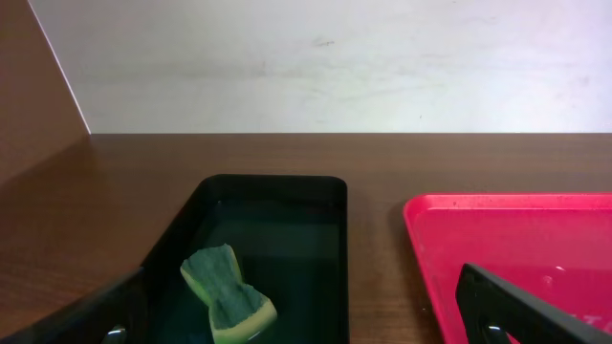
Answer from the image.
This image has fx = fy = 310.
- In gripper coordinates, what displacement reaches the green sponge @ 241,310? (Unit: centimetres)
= 5.4 to the left, then 14.1 down, then 10.8 forward
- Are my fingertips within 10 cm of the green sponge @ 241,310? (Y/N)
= N
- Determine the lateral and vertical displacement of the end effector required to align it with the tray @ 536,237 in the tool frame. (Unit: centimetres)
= 25.4 to the right, then 14.2 down
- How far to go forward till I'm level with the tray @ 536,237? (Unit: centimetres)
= 20.4
